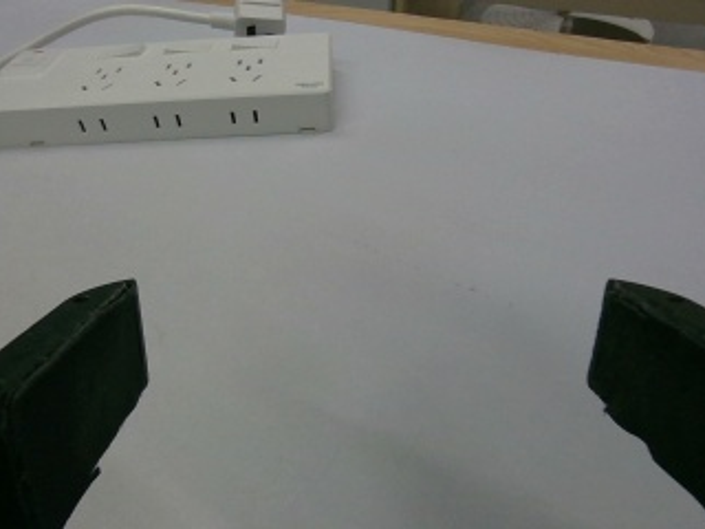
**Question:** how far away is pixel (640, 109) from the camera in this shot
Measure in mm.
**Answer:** 281 millimeters

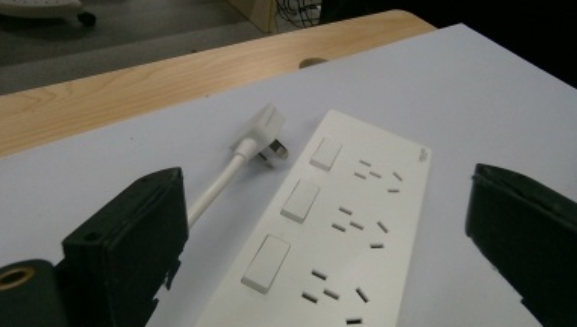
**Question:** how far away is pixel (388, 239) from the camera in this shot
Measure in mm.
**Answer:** 186 millimeters

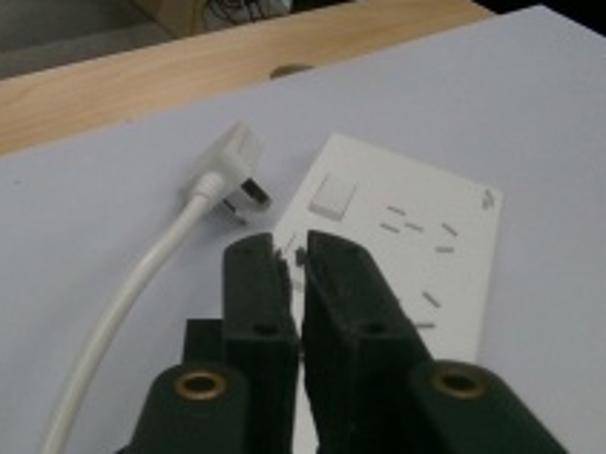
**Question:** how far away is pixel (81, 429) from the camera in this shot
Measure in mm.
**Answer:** 194 millimeters

